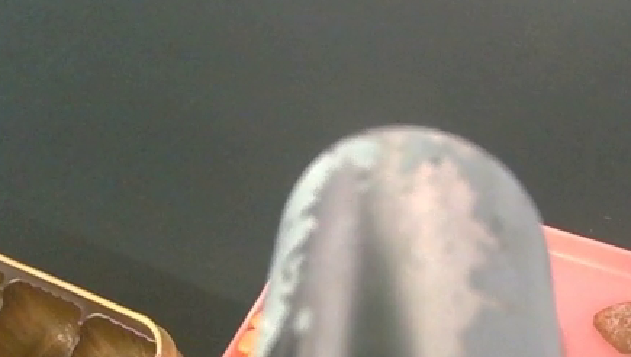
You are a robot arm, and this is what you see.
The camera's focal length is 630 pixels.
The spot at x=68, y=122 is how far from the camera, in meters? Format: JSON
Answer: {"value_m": 0.44}
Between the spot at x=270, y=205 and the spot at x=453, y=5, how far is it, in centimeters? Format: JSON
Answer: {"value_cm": 21}
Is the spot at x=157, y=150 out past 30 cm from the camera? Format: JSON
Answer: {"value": true}
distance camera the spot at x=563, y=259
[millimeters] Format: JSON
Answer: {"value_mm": 301}
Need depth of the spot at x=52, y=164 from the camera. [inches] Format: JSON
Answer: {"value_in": 16}
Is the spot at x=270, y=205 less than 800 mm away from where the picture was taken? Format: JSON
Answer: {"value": true}
